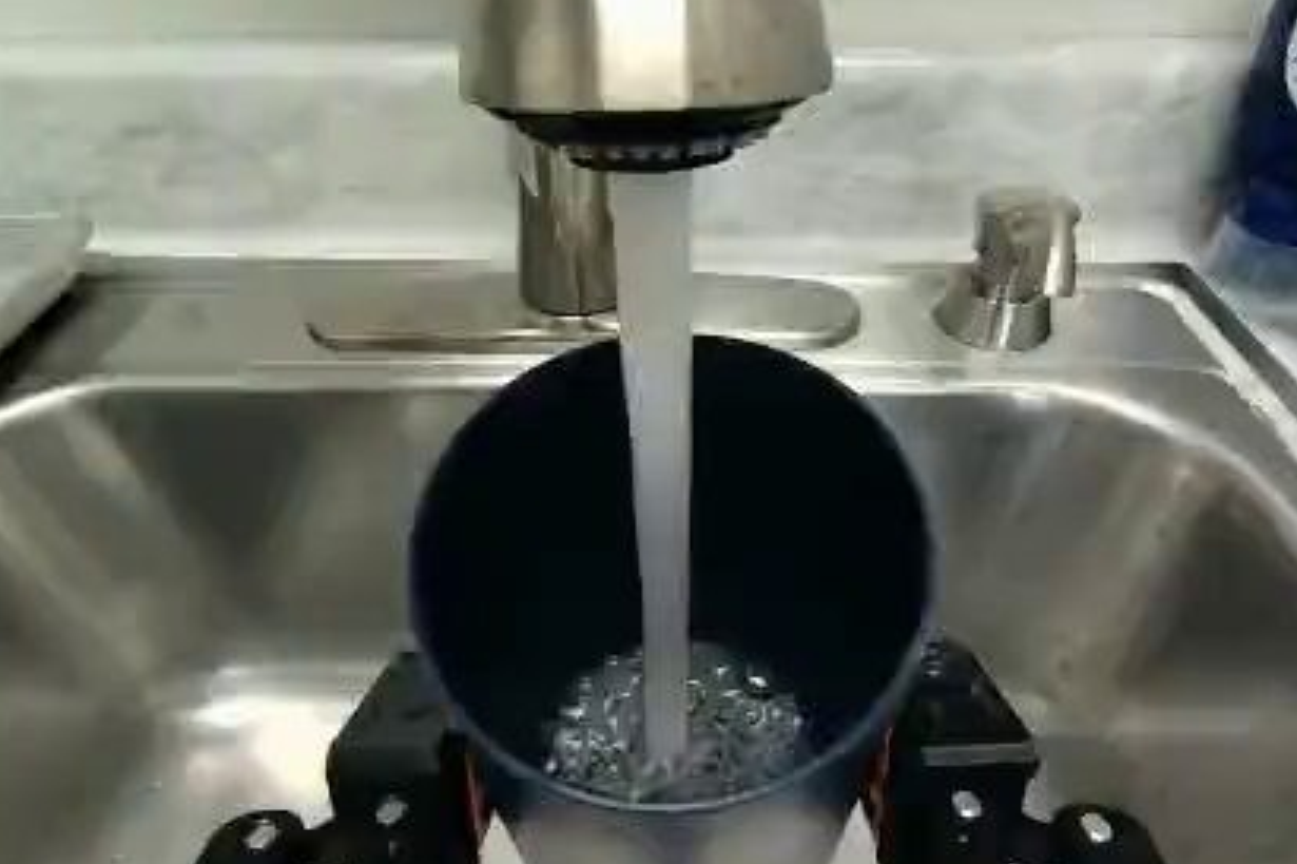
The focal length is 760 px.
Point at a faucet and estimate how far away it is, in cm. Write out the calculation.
Location: (998, 299)
Edges: (974, 254), (1070, 293)
Span in pixels = √((1070 − 974)² + (293 − 254)²) = 104 px
Actual span ≈ 4.4 cm
Distance = focal length × actual span ÷ span in pixels = 760 × 4.4 ÷ 104 = 32.2 cm
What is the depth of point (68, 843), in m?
0.357
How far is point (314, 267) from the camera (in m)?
0.401
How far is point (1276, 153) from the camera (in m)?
0.338
